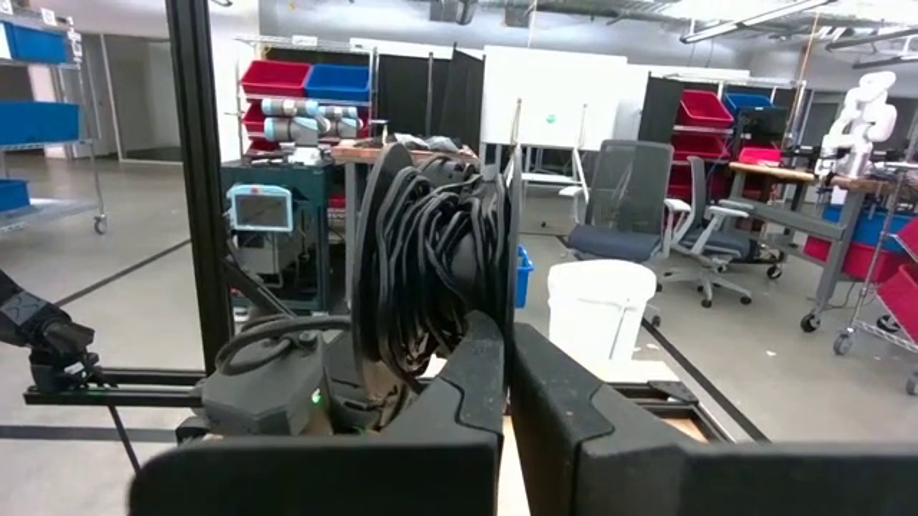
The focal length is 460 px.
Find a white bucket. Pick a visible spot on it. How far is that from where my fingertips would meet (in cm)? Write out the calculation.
Where the fingertips would meet: at (506, 339), depth ≈ 10.9 cm
White bucket: at (600, 288), depth ≈ 177.9 cm
Forward = object depth − fingertip depth = 177.9 − 10.9 = 167.0 cm
Right of the fingertips ≈ 52.3 cm
Down from the fingertips ≈ 9.2 cm
Distance = √(forward² + right² + down²) = √(167.0² + 52.3² + 9.2²) = 175.2 cm
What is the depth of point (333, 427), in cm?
33.1
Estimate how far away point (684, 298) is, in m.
3.44
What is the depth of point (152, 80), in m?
5.56
